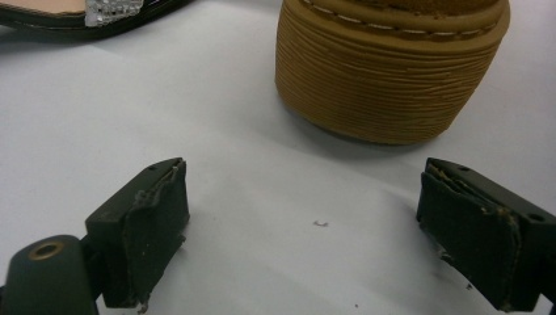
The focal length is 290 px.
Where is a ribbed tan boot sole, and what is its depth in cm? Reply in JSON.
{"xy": [380, 68], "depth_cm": 8.9}
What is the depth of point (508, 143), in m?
0.121
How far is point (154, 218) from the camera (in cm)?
6.8
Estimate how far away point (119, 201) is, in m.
0.064
